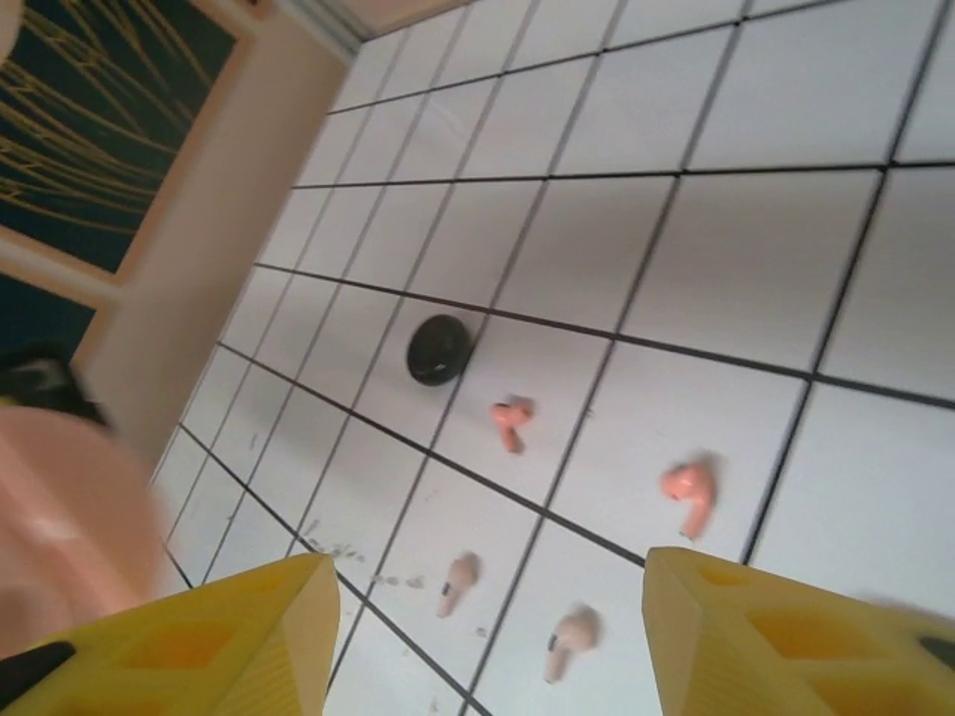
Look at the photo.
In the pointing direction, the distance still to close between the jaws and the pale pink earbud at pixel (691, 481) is 5.3 inches.
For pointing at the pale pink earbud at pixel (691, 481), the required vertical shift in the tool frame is down.
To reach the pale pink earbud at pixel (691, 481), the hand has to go right.
